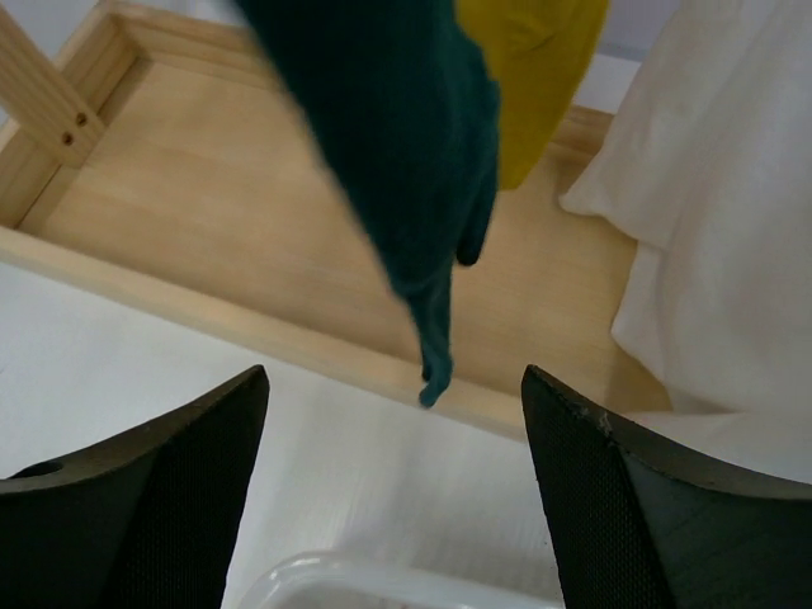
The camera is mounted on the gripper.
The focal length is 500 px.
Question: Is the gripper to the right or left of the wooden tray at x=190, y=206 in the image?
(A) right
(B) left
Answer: A

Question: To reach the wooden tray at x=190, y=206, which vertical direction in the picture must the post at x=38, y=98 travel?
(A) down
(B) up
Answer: A

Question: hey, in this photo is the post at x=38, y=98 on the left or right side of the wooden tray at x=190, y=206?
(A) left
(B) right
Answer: A

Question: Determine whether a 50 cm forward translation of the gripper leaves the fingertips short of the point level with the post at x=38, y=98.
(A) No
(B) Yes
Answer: A

